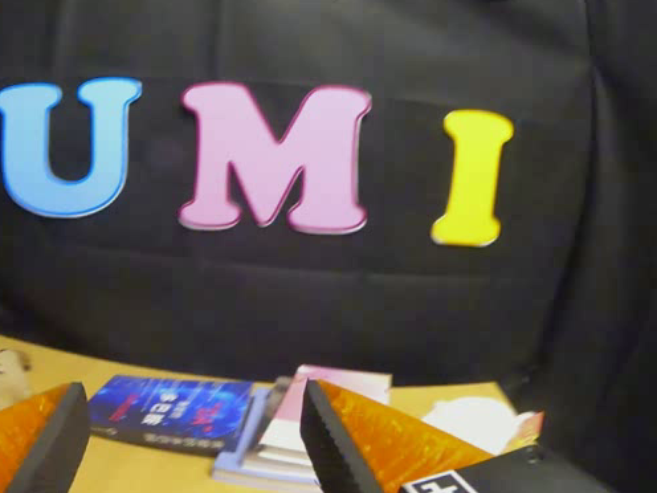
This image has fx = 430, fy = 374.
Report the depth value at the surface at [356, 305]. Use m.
approximately 0.922 metres
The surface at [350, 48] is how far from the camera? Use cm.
approximately 79.6 centimetres
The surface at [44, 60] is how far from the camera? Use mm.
approximately 722 millimetres
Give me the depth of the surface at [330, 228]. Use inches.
approximately 34.3 inches
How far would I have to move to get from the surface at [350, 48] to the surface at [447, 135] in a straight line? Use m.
approximately 0.282 metres
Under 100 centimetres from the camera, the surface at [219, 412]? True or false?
true
